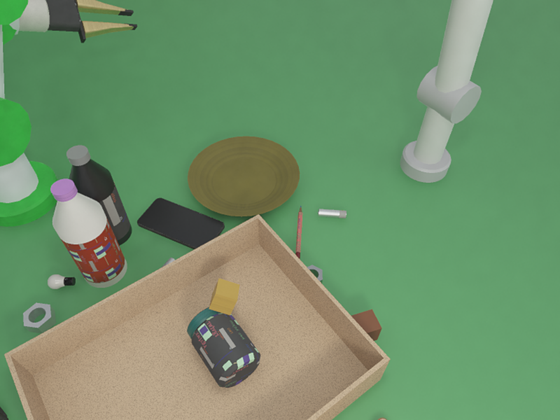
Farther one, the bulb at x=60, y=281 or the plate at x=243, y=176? plate
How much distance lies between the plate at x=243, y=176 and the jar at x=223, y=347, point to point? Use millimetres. 387
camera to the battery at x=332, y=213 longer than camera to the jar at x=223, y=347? yep
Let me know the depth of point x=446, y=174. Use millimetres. 911
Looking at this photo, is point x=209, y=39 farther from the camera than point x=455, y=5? yep
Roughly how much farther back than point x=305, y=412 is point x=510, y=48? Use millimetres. 600
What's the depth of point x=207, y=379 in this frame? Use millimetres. 643
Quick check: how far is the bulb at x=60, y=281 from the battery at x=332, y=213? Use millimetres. 468
